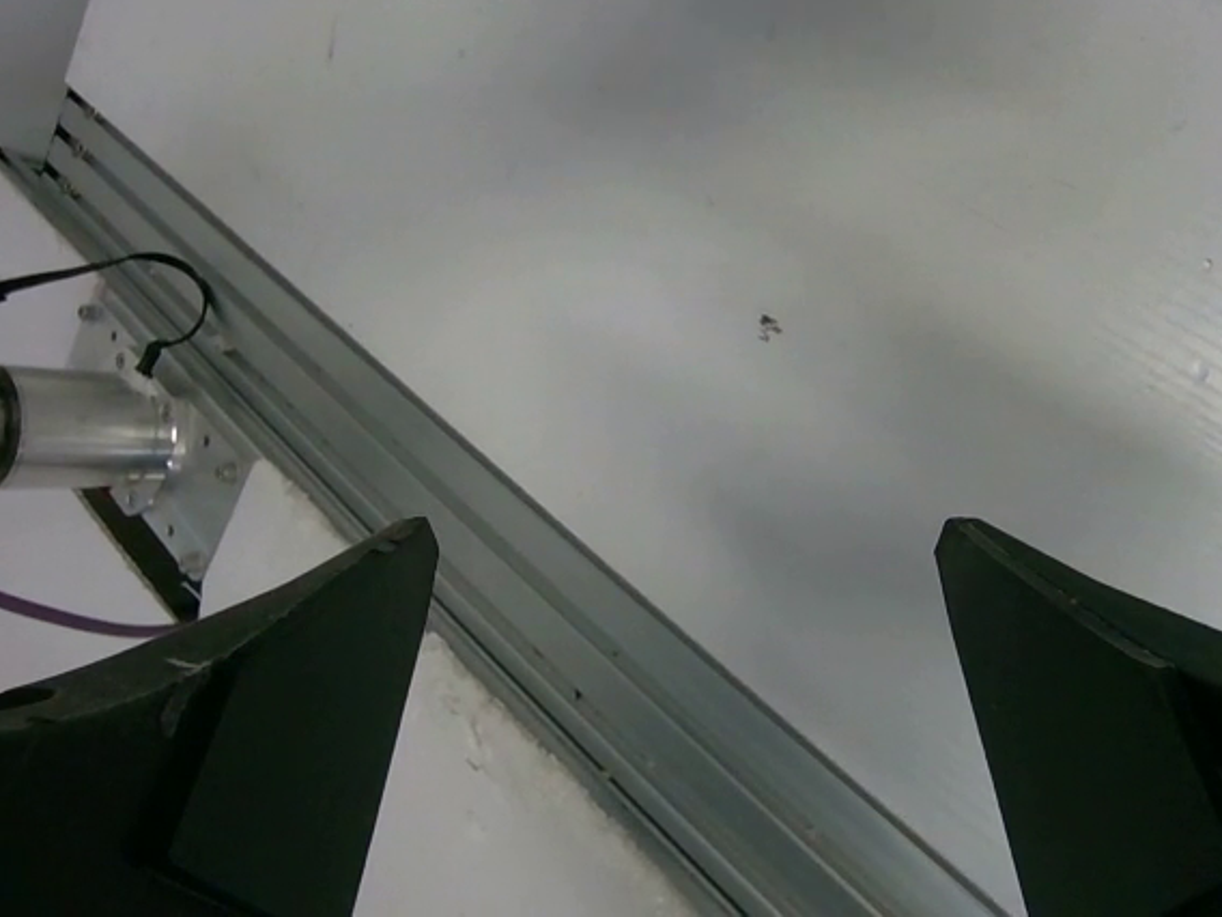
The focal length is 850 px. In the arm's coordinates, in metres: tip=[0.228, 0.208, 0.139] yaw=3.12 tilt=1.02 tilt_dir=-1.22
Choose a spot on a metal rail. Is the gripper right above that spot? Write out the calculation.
Metal rail: pixel (762, 825)
Going straight down, the gripper lands at: (918, 508)
Offset right in the picture ≈ -0.060 m
Offset up in the picture ≈ -0.114 m
Picture right, in the arm's axes = (cos(yaw), sin(yaw)) = (cos(3.12), sin(3.12)) = (-1.000, 0.022)
Picture up, in the arm's axes = (-sin(yaw), cos(yaw)) = (-0.022, -1.000)
Move = offset right × picture right + offset up × picture up = -0.060 × (-1.000, 0.022) + (-0.114) × (-0.022, -1.000) = (0.063, 0.113) m
New position = tip + move = (0.228, 0.208) + (0.063, 0.113) = (0.291, 0.321) m
Length of the move = √(0.063² + 0.113²) = 0.129 m
Lined up (within 0.02 m)? 0.129 ≥ 0.02, so no
